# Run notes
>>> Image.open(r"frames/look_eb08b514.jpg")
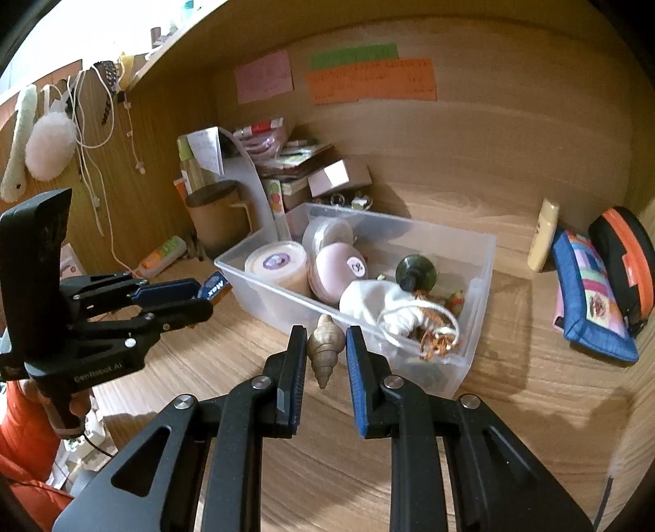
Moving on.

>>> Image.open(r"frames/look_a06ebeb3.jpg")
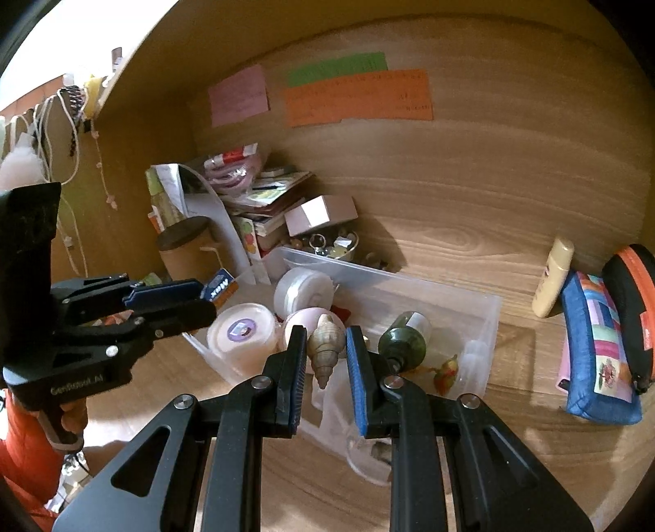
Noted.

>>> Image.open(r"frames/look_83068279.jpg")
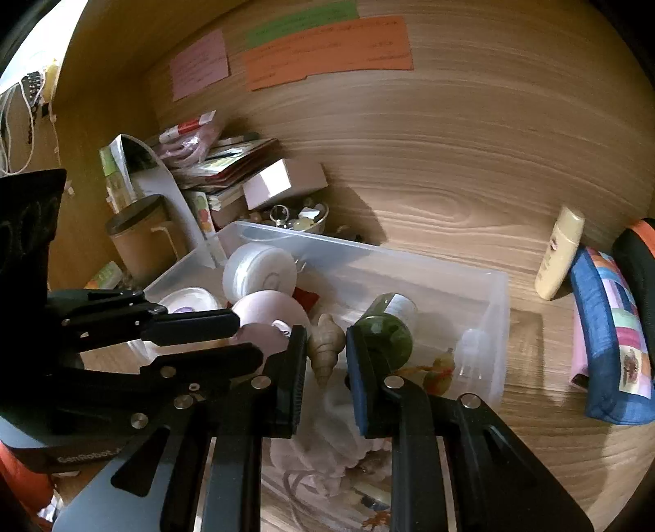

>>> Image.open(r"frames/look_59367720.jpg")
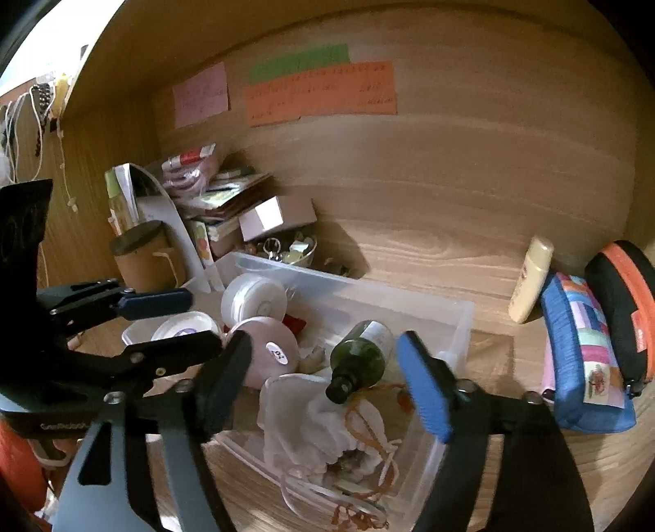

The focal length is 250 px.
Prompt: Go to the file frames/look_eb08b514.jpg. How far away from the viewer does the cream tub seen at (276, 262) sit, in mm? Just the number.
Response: 256

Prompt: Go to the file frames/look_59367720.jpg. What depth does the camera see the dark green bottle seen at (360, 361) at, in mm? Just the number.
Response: 159

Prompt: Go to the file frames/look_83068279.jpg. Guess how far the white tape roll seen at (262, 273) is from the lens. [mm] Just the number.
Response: 200

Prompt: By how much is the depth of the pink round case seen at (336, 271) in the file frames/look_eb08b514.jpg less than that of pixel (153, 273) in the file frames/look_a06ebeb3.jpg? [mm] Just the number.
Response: 157

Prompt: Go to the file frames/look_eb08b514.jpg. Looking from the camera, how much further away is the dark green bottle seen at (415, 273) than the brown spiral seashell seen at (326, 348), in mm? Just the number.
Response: 97

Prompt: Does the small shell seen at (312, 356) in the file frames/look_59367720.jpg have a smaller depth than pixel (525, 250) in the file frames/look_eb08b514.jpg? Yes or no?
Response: yes

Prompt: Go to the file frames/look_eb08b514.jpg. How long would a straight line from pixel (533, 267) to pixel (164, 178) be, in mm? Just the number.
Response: 661

